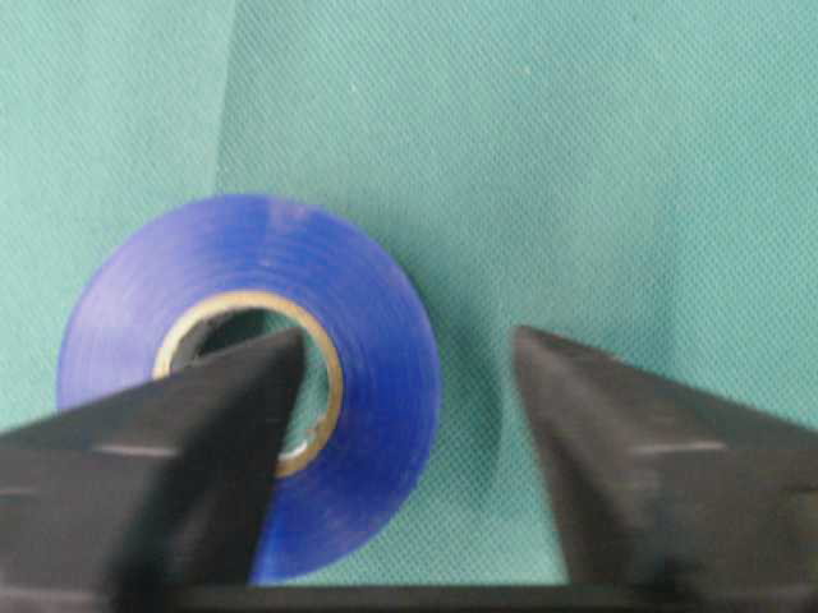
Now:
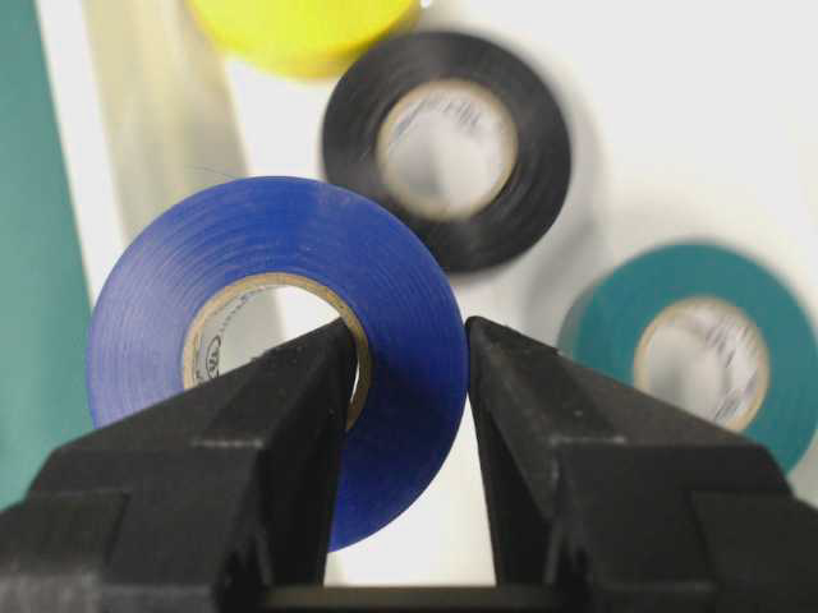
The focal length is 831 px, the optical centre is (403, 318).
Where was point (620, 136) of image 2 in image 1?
out of view
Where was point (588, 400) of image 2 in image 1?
on the gripper
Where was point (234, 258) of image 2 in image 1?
moved
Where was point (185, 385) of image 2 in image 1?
moved
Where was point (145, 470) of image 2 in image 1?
on the gripper
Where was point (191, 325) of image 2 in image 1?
moved
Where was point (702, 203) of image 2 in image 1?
out of view
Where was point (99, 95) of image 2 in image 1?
out of view
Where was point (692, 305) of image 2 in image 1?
out of view
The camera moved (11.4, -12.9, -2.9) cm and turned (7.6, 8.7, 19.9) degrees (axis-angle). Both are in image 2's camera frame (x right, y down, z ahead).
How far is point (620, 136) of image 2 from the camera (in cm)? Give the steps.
Same point in image 1: out of view, so can't triangulate
Depth by eye ≈ 25.5 cm
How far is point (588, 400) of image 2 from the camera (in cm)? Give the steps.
Same point in image 1: it moves with the camera, so can't triangulate
Depth by eye ≈ 10.4 cm
